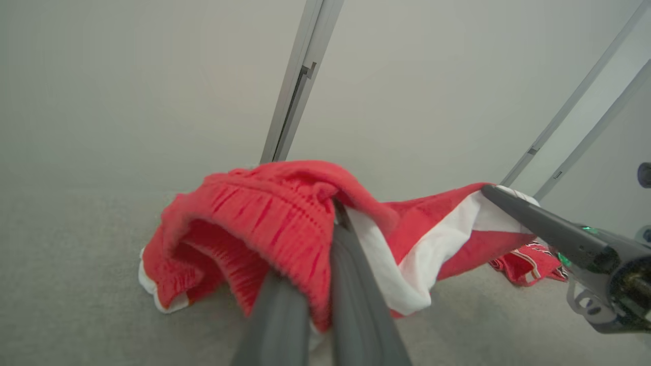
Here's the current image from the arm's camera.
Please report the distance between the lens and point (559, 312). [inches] 13.1
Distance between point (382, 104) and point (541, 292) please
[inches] 19.0
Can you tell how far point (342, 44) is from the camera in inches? 19.9
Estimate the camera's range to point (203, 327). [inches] 6.5
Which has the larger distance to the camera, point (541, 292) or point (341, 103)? point (341, 103)
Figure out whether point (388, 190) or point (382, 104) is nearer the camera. point (382, 104)
